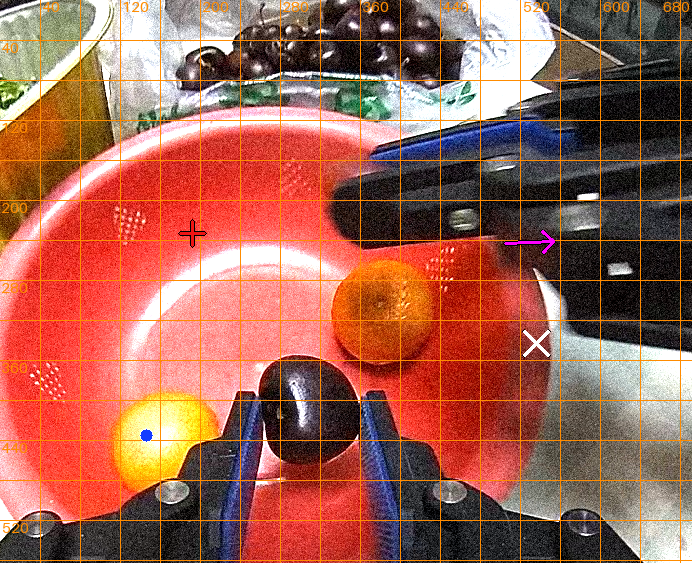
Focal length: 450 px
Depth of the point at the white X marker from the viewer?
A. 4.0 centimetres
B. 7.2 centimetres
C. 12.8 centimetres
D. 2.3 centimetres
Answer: C.
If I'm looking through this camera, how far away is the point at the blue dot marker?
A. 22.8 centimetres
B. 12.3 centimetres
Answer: B.
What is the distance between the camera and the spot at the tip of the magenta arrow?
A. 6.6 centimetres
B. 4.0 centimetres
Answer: A.
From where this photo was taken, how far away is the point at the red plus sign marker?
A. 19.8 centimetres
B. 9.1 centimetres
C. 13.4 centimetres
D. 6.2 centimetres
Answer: A.
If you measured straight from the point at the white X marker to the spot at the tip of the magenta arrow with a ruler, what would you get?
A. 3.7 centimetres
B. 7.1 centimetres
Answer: B.
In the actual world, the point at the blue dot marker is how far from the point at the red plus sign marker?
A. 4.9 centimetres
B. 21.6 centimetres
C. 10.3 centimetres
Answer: C.
